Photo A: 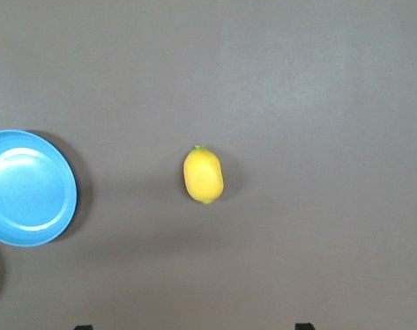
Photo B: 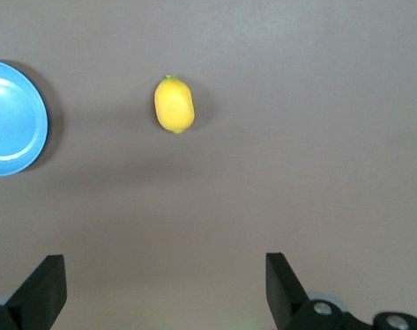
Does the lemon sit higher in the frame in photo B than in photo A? yes
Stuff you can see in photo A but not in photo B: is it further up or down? up
